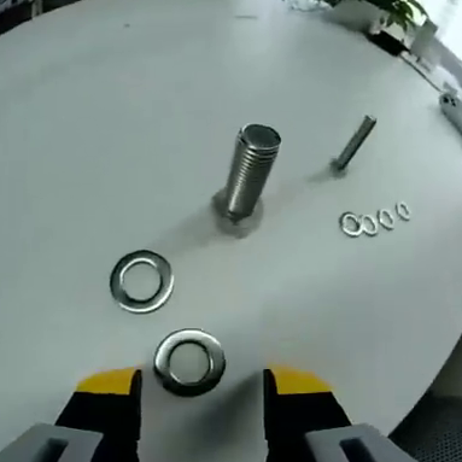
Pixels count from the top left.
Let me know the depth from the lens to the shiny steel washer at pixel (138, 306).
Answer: Approximately 13.5 centimetres.
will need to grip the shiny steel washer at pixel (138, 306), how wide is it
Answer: Approximately 3.6 centimetres.
